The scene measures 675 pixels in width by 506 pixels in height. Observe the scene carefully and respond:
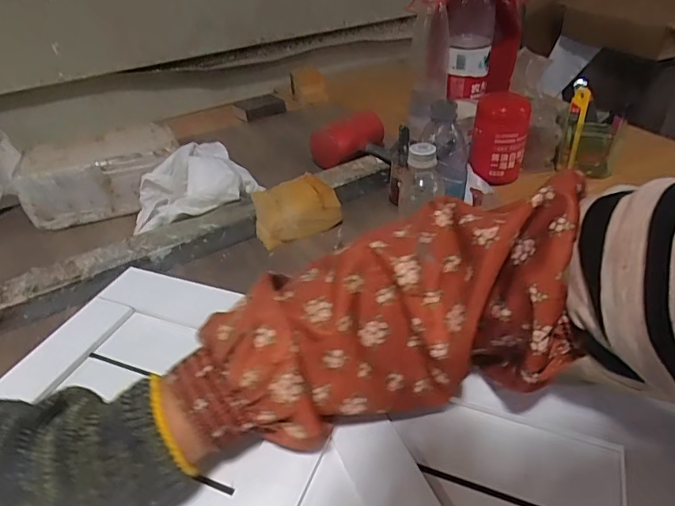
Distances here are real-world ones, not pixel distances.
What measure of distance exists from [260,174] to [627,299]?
74.2cm

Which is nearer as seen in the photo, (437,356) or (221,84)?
(437,356)

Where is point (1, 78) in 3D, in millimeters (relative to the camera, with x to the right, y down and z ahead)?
(-685, -356, 988)

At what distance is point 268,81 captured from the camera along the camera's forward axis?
48.73 inches

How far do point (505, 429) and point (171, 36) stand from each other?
120.3 cm

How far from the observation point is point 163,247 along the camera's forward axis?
0.650 meters

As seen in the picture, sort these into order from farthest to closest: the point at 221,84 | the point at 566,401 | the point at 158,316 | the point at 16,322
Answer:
the point at 221,84 → the point at 16,322 → the point at 158,316 → the point at 566,401

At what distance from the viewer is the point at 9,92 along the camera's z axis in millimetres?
1012

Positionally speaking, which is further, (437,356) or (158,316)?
(158,316)

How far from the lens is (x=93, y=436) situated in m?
0.229

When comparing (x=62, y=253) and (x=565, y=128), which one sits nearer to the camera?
(x=62, y=253)

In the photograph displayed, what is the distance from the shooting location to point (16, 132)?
1.065m

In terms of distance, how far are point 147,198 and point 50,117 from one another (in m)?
0.535

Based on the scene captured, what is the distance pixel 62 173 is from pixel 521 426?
2.330ft

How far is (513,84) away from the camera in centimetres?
99.7

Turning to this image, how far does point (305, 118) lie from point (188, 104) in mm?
425

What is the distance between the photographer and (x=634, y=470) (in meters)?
0.256

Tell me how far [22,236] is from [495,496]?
759mm

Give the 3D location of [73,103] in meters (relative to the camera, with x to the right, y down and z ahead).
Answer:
(-0.610, -0.346, 1.118)

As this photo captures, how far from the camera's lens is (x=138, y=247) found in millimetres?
656

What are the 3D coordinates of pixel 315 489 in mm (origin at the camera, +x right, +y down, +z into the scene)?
(-12, 127, 260)

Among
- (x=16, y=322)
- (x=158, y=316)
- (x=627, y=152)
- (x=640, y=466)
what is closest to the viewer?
(x=640, y=466)

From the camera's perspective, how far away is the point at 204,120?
1135mm
